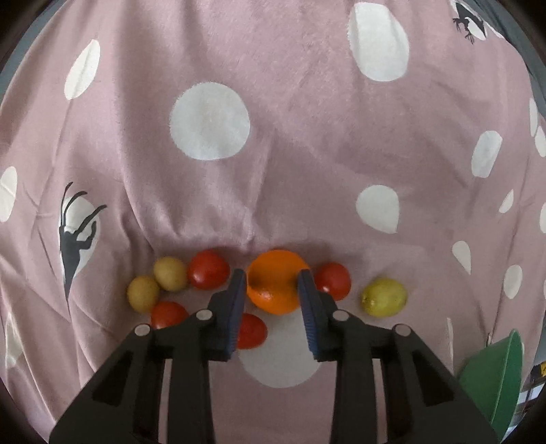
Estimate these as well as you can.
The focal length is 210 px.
1. After turning this image a quarter turn counterclockwise, is the red tomato at column 209, row 268 above or below the yellow-green fruit at column 385, row 296?
Below
2. To centre the yellow-green fruit at column 385, row 296, which direction would be counterproductive to pan, right or left?
Left
